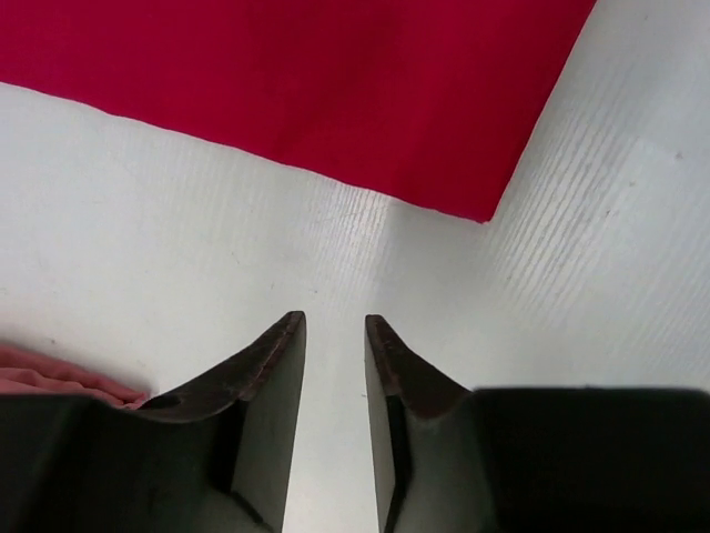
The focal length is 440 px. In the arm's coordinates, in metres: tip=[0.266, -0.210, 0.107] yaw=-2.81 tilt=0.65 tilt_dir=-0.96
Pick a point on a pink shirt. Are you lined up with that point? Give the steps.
Pink shirt: at (56, 379)
Going straight down, the gripper lands at: (375, 261)
Offset right in the picture ≈ -0.225 m
Offset up in the picture ≈ -0.097 m
Picture right, in the arm's axes = (cos(yaw), sin(yaw)) = (cos(-2.81), sin(-2.81)) = (-0.946, -0.326)
Picture up, in the arm's axes = (-sin(yaw), cos(yaw)) = (0.326, -0.946)
Move = offset right · picture right + offset up · picture up = -0.225 · (-0.946, -0.326) + (-0.097) · (0.326, -0.946) = (0.181, 0.165) m
New position = tip + move = (0.266, -0.210) + (0.181, 0.165) = (0.447, -0.045) m
Distance to move = √(0.181² + 0.165²) = 0.245 m
Lined up (within 0.02 m)? 0.245 ≥ 0.02, so no
